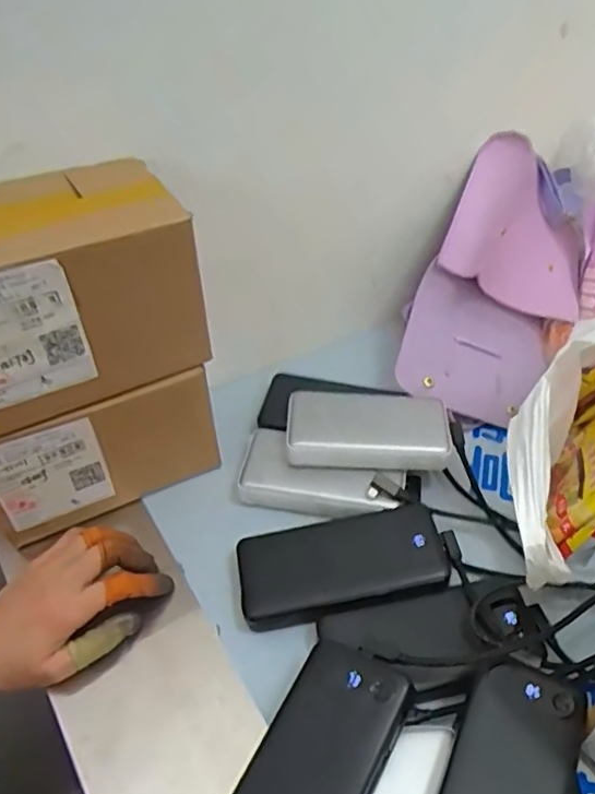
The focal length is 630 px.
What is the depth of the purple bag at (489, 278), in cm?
63.9
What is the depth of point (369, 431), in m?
0.549
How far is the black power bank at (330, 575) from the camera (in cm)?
49.3
